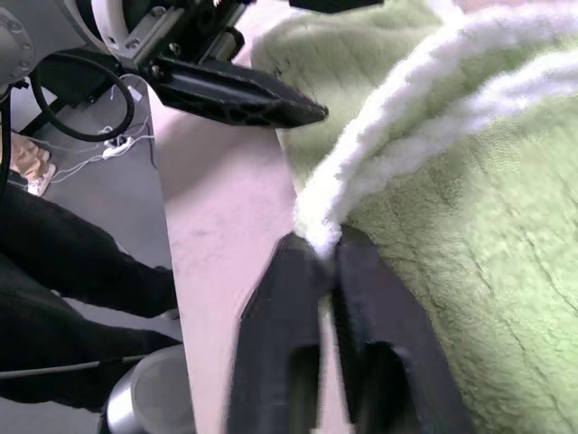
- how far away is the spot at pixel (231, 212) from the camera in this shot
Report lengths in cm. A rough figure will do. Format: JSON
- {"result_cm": 20}
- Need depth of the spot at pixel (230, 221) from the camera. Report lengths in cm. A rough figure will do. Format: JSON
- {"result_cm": 20}
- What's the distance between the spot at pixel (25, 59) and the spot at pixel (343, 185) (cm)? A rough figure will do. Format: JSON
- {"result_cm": 21}
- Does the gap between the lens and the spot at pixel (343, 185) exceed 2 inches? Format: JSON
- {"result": true}
